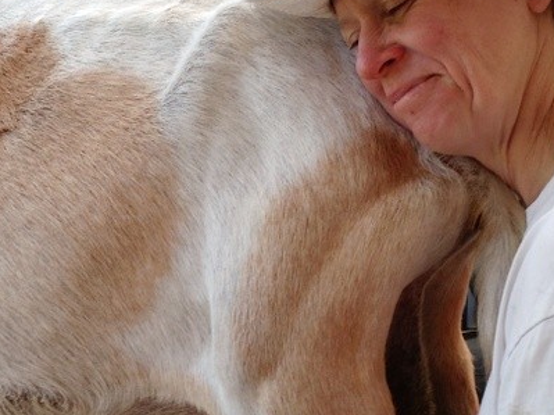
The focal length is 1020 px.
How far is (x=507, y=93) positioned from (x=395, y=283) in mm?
392

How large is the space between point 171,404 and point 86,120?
1.83ft

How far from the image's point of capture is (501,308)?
132cm

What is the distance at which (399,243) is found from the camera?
163cm

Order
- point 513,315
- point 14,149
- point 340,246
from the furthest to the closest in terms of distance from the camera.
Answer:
point 14,149, point 340,246, point 513,315

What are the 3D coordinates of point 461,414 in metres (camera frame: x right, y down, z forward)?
(0.37, 0.42, 2.08)

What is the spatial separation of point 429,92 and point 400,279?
350 millimetres

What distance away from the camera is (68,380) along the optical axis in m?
1.91

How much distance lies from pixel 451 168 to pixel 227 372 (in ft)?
1.63

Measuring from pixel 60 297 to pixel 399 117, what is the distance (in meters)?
0.73

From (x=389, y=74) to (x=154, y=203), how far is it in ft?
1.60

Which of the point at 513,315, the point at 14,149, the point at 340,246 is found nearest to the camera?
the point at 513,315

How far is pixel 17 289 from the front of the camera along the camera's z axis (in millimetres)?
1888

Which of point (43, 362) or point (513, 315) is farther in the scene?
point (43, 362)

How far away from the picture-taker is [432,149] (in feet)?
5.09

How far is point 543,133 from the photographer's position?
1.47 metres

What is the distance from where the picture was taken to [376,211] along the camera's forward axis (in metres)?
1.64

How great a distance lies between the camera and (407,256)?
165cm

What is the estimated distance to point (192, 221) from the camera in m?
1.74

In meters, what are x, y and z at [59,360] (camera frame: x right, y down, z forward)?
(-0.41, 0.29, 1.90)

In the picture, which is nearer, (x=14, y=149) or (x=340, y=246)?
(x=340, y=246)

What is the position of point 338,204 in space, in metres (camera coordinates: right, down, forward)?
(0.10, 0.00, 1.63)

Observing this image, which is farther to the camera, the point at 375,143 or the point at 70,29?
the point at 70,29
